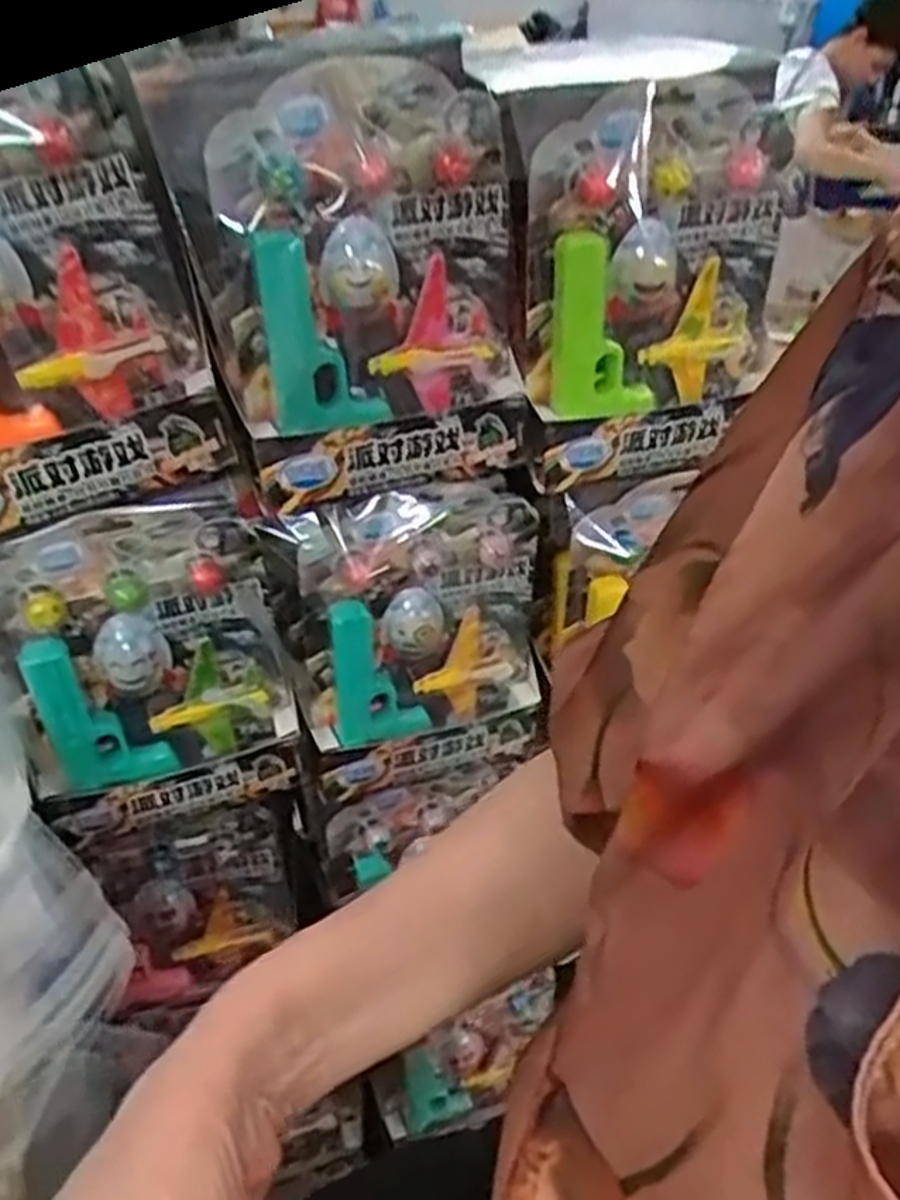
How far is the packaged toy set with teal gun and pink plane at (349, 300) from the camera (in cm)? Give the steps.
Endpoints: (303, 36), (395, 486)
Real size ≈ 22.5 cm
Size in the image = √((395 - 303)² + (486 - 36)²) = 459 px
Focal length ≈ 950 px
Depth = focal length · real size / size in the image = 950 · 22.5 / 459 = 46.6 cm
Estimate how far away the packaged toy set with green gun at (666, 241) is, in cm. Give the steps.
Endpoints: (645, 79), (645, 477)
Real size ≈ 20.9 cm
Size in the image = 477 - 79 = 398 px
Depth = focal length · real size / size in the image = 950 · 20.9 / 398 = 49.9 cm
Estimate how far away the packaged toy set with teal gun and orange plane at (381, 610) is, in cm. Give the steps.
Endpoints: (409, 423), (409, 771)
Real size ≈ 20.4 cm
Size in the image = 771 - 423 = 348 px
Depth = focal length · real size / size in the image = 950 · 20.4 / 348 = 55.7 cm
